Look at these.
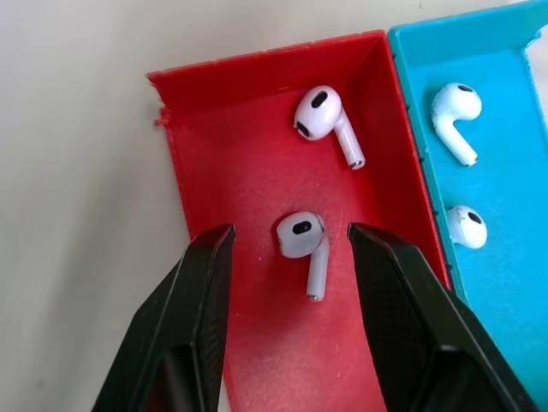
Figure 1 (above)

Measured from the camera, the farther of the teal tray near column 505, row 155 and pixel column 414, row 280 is the teal tray near column 505, row 155.
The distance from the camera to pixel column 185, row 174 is 0.142 m.
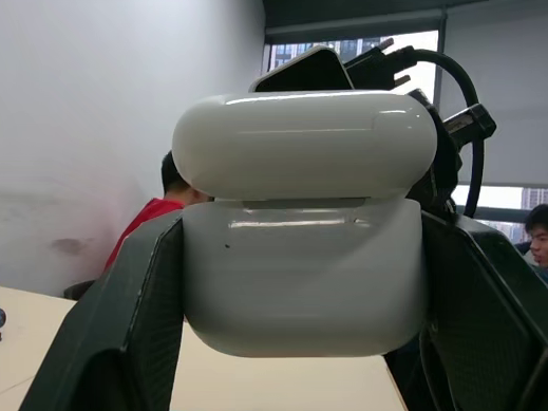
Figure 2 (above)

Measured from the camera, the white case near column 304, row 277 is 0.083 m away.
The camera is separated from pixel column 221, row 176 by 0.083 m.
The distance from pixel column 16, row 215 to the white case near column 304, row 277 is 1.055 m.
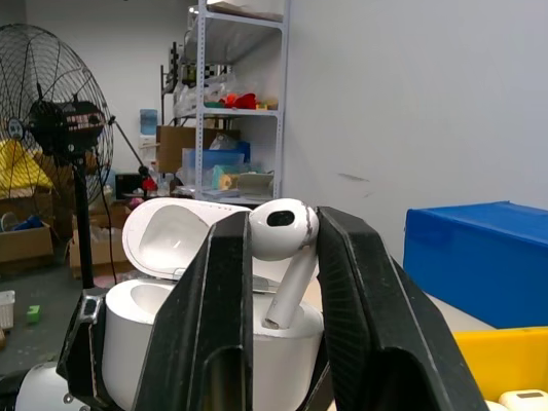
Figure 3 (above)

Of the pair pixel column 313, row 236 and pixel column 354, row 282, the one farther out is pixel column 313, row 236.
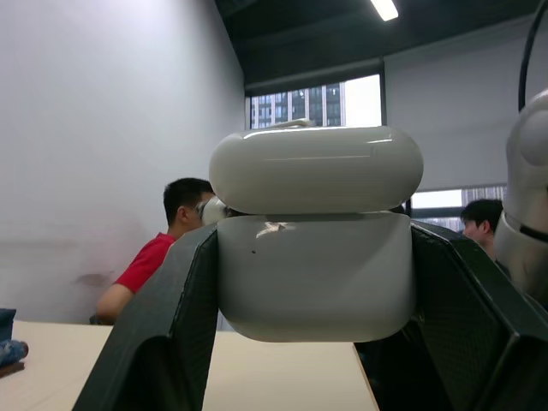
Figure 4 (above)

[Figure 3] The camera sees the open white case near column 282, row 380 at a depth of 0.101 m.
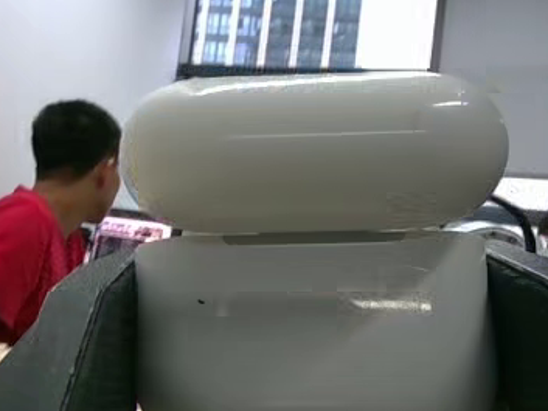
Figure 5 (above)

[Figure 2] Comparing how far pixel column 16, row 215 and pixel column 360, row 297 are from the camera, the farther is pixel column 16, row 215.
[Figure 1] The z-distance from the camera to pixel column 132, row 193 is 0.138 m.
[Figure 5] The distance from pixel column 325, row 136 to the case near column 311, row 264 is 0.018 m.
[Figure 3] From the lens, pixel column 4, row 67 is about 0.994 m away.
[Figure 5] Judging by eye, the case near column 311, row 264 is 0.085 m from the camera.
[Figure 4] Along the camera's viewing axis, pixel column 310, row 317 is 0.080 m out.
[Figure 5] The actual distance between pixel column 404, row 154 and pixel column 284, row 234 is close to 0.020 m.
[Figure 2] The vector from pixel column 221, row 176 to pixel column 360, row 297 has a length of 0.036 m.
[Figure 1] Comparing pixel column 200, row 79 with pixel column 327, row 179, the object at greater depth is pixel column 327, row 179.
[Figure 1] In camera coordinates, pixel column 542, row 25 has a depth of 0.150 m.
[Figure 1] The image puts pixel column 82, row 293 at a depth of 0.135 m.
